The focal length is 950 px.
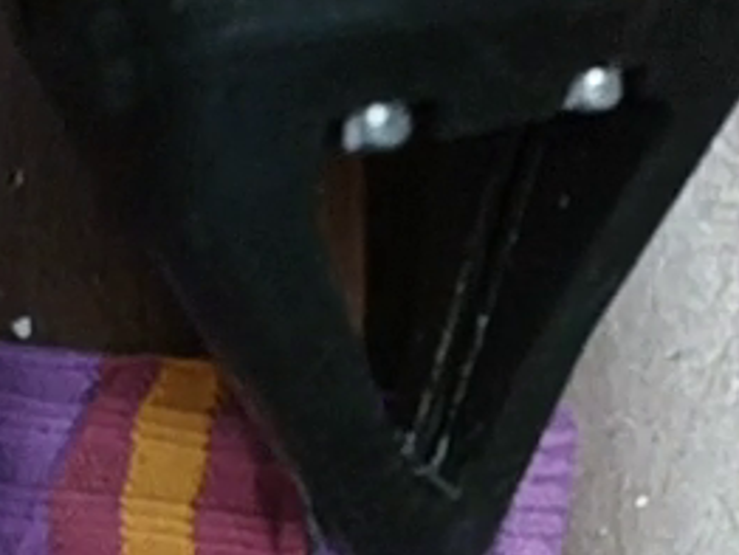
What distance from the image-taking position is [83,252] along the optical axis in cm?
13.2

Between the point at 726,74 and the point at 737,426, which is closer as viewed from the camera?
the point at 726,74

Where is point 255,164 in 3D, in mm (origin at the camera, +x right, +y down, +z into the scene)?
(-8, -8, 64)

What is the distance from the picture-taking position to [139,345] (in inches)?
5.06

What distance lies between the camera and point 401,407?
0.360 ft

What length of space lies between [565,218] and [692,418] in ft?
0.156

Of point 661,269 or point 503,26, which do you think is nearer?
point 503,26

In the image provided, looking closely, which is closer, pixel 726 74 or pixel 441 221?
pixel 726 74

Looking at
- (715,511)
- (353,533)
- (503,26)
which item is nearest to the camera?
(503,26)

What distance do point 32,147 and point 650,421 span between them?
9.8 cm

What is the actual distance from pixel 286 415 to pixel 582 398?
55 millimetres

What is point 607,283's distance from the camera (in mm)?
95

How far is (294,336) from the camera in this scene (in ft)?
0.254

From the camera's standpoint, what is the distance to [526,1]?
66mm

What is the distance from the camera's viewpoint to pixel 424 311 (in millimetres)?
107

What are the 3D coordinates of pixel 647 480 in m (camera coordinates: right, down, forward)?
(0.038, 0.028, 0.123)

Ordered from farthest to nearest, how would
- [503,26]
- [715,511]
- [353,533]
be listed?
[715,511] > [353,533] > [503,26]

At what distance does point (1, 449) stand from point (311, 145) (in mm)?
77

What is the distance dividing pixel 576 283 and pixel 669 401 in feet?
0.135

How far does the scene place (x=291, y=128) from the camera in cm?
6.4

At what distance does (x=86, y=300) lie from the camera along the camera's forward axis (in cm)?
13.0

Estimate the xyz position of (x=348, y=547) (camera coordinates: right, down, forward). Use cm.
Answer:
(-0.3, 3.0, 10.3)

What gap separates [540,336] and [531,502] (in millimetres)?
28
